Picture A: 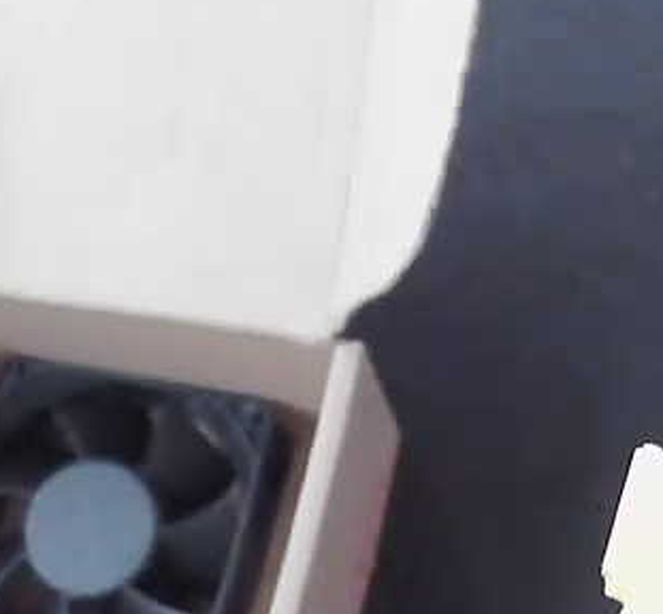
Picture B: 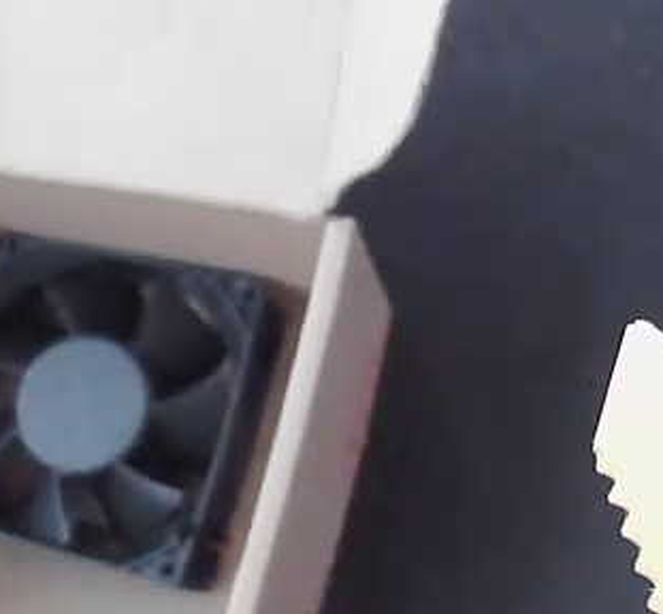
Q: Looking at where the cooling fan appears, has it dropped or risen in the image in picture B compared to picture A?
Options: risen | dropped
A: risen
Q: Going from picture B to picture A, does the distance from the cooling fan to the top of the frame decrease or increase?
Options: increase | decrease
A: increase
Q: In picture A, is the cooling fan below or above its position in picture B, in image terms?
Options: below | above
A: below
